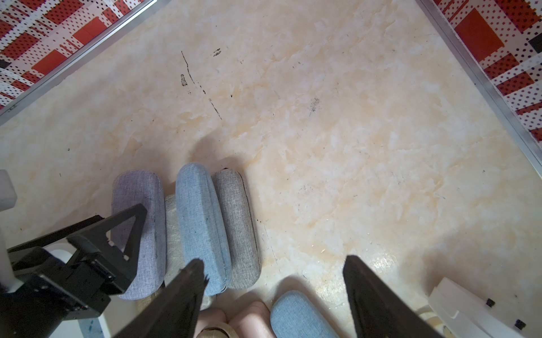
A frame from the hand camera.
<question>How far forward of the tool tip is the grey rounded fabric case at [230, 188], along the tool axis?
A) 17.2 cm
B) 30.4 cm</question>
<answer>A</answer>
<question>Left or right: where is the grey rounded fabric case at [230, 188] relative to the jaws?
A) right
B) left</question>
<answer>B</answer>
